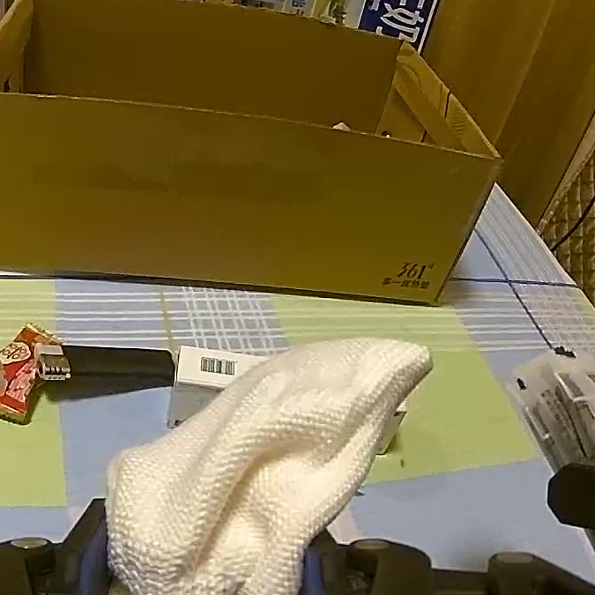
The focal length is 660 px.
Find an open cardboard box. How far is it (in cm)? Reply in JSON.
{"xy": [212, 203], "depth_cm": 39.0}
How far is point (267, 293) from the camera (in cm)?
44.8
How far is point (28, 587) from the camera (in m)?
0.09
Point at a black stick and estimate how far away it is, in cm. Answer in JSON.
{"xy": [115, 361], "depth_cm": 35.8}
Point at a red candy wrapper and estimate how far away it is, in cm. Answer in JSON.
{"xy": [5, 383], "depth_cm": 34.0}
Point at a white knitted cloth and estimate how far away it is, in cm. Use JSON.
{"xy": [274, 467], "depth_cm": 12.6}
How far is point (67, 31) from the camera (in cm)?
49.2
